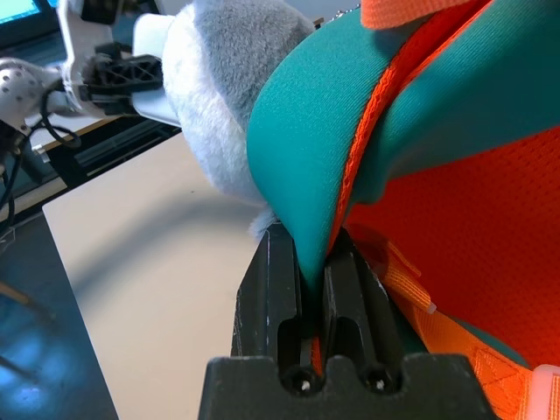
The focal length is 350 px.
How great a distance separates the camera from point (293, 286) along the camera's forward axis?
3.43 inches

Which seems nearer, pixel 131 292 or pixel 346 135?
pixel 346 135

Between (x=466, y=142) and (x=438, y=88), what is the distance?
0.082ft

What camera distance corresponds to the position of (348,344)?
81 mm

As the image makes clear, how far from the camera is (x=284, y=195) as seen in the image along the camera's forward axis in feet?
0.328

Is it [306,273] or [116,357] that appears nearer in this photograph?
[306,273]

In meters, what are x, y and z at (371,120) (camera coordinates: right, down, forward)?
(0.024, -0.022, 0.086)

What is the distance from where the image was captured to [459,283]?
0.165 meters

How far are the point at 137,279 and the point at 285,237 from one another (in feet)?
1.070

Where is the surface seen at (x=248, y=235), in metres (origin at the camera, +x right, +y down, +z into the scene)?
(-0.029, 0.030, 0.393)

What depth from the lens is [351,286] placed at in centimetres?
8.9

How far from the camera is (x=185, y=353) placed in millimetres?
287

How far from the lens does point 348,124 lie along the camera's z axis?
8.6 cm

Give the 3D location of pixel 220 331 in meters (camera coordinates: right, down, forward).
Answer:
(-0.046, 0.105, 0.296)

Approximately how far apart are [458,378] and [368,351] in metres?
0.018

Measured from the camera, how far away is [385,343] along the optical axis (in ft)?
0.247

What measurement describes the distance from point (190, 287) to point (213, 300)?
0.037 meters

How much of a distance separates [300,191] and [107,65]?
303 millimetres

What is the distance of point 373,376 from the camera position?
0.212 ft

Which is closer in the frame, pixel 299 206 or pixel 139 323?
pixel 299 206
